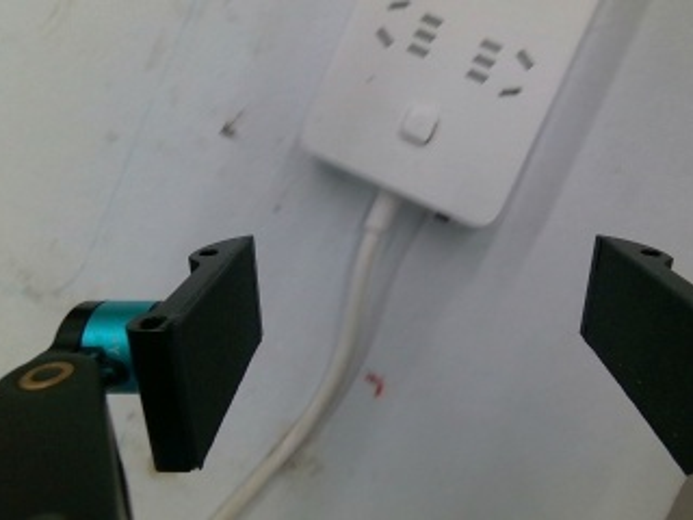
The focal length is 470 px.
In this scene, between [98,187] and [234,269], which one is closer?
[234,269]

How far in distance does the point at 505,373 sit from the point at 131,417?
0.182 meters

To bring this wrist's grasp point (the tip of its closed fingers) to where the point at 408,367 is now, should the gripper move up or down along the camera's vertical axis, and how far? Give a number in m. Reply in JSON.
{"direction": "down", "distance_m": 0.042}

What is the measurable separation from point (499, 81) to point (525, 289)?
0.091 m

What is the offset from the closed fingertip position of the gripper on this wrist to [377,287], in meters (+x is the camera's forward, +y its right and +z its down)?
(0.106, -0.003, 0.005)

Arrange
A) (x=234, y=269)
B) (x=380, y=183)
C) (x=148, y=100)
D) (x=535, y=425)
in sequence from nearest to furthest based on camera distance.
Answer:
(x=234, y=269)
(x=380, y=183)
(x=535, y=425)
(x=148, y=100)

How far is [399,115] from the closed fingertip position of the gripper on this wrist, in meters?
0.097

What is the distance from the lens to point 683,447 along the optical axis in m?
0.074

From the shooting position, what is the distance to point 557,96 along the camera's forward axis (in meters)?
0.204

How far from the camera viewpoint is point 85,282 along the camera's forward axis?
23.9cm

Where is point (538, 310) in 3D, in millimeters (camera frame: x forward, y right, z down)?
(208, 87, 23)

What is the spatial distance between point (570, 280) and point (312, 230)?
4.73 inches

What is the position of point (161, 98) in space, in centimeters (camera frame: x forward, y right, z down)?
(23.1, -8.8, -7.7)

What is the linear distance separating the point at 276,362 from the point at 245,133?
10.9 centimetres

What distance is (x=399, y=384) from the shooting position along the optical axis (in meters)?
0.218

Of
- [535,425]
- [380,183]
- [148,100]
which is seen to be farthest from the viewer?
[148,100]

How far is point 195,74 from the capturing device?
228 mm

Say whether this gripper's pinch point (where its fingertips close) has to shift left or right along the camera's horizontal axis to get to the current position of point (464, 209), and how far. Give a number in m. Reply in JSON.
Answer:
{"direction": "right", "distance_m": 0.028}

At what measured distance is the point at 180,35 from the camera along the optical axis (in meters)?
0.228

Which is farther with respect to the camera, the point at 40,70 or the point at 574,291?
the point at 40,70

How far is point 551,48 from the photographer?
0.581 feet

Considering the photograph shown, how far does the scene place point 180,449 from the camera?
0.078 meters

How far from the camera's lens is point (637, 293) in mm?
87

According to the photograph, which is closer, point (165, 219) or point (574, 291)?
point (574, 291)

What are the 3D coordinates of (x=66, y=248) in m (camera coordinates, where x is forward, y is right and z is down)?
(0.240, -0.137, -0.006)

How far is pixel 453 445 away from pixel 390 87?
16.1 centimetres

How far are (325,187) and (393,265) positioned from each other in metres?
0.048
